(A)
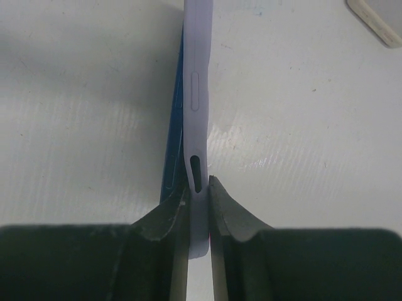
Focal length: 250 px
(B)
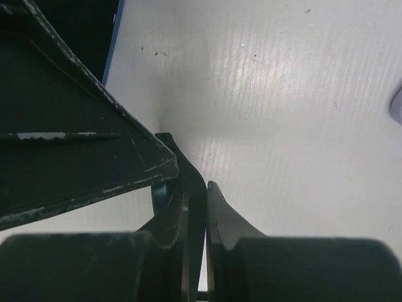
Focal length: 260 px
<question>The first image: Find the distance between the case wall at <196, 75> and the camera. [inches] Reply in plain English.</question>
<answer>About 4.5 inches.</answer>
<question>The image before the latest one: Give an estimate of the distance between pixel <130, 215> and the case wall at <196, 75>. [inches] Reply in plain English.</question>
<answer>The distance is about 5.1 inches.</answer>
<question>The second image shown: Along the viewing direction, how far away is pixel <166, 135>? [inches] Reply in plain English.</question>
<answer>I'd estimate 6.7 inches.</answer>
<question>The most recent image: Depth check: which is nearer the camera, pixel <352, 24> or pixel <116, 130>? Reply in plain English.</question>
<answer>Pixel <116, 130>.</answer>
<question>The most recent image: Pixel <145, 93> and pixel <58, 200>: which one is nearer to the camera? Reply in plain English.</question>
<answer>Pixel <58, 200> is the nearer one.</answer>
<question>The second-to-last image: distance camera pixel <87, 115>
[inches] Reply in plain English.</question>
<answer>Depth: 7.0 inches.</answer>
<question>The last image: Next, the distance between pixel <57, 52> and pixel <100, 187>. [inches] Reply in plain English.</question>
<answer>2.0 inches or so.</answer>
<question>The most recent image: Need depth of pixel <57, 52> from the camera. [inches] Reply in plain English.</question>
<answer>Looks like 3.6 inches.</answer>
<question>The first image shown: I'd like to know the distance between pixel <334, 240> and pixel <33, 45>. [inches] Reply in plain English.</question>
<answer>Roughly 8.0 inches in a straight line.</answer>
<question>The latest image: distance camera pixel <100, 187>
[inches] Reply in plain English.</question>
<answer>3.8 inches or so.</answer>
